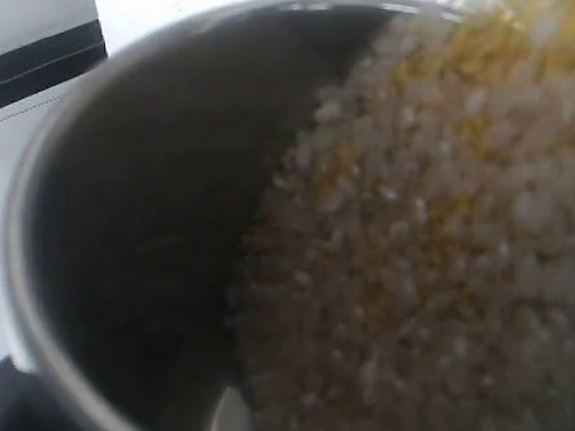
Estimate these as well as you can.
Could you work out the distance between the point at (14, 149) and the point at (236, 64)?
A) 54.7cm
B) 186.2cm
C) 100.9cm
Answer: C
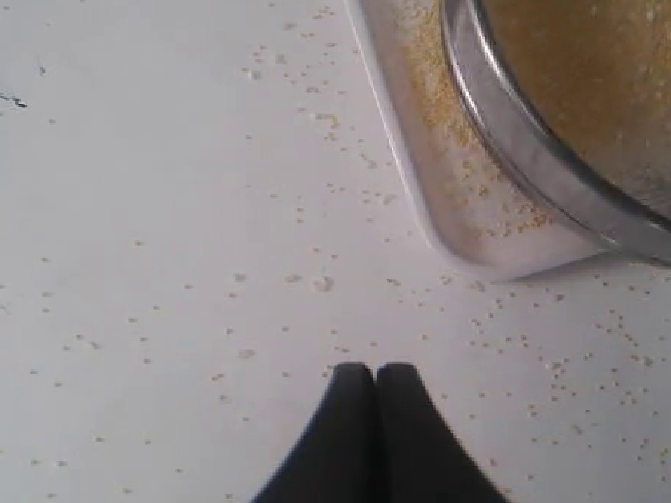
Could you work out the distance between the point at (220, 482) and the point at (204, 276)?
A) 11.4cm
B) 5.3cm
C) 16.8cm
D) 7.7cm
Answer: D
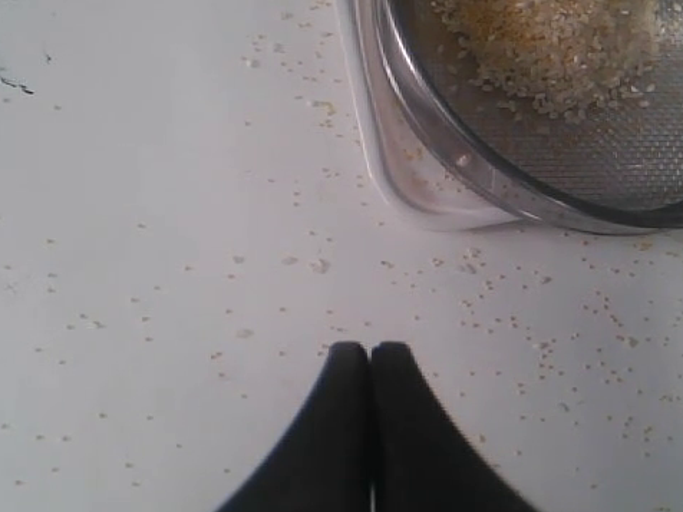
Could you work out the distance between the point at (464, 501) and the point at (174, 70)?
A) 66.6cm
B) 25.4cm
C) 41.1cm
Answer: B
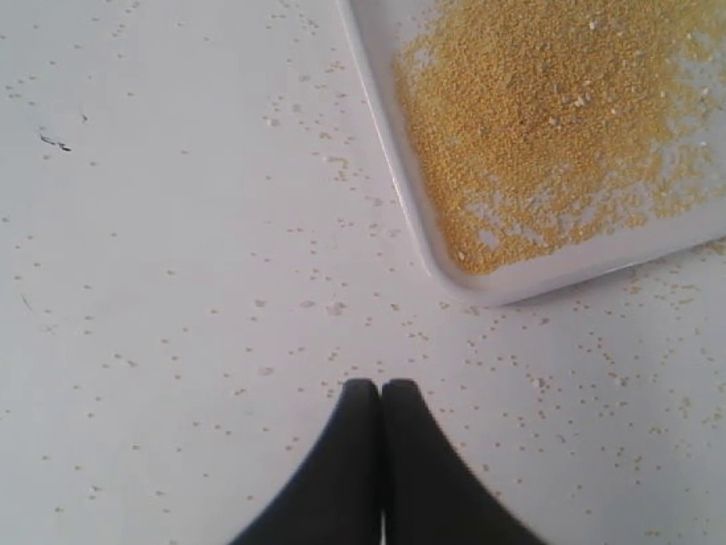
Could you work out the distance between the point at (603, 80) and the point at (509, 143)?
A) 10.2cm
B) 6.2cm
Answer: B
